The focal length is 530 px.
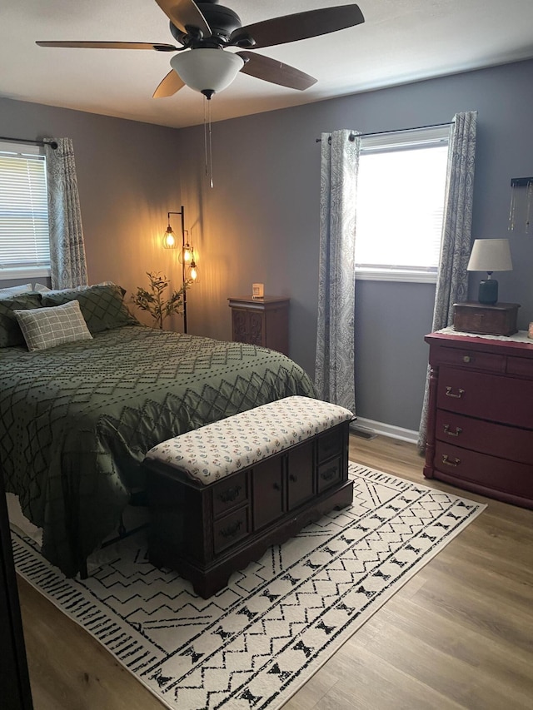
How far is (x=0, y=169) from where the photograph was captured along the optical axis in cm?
400

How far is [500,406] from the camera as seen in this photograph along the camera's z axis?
2.91 m

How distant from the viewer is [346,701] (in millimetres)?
1707

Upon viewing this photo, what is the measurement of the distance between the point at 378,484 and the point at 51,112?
12.2ft

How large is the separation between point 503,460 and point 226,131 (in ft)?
11.6

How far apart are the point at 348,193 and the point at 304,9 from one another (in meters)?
1.52

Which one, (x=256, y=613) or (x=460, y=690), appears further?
(x=256, y=613)

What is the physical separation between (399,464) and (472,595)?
132 cm

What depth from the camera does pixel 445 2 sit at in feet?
7.68

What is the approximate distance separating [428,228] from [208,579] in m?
2.68

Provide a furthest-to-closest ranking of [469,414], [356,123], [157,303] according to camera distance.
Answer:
[157,303], [356,123], [469,414]

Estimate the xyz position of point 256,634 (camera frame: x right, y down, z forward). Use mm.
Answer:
(-39, 1052, 2004)

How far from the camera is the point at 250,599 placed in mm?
2203

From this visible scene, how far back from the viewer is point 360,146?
12.5 feet

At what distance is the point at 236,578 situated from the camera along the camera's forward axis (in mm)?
2340

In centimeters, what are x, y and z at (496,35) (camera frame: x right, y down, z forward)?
(117, -163, 271)

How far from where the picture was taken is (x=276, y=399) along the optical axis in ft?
9.82

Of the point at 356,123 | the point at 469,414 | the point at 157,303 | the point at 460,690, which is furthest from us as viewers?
the point at 157,303

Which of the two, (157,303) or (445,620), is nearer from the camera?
(445,620)

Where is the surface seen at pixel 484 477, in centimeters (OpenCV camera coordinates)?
(124, 69, 303)

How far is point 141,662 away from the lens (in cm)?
187

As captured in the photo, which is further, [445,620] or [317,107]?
[317,107]

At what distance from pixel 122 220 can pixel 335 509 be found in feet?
10.7
